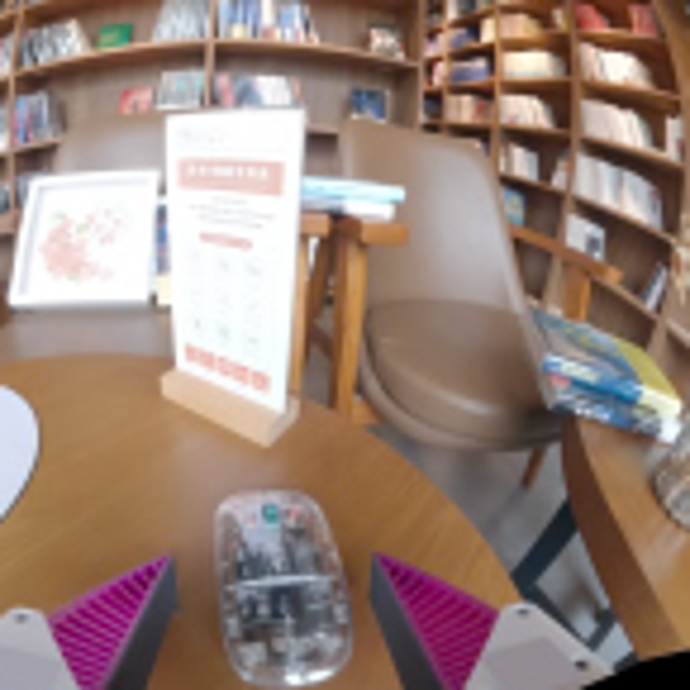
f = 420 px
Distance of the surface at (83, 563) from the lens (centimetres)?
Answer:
around 17 centimetres
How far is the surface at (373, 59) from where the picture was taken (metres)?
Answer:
around 1.53 metres
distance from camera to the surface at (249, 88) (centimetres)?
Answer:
around 143 centimetres
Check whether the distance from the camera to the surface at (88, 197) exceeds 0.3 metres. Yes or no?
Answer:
yes
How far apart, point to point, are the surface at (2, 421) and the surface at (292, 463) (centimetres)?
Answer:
around 24 centimetres
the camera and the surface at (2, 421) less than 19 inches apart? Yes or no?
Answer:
yes
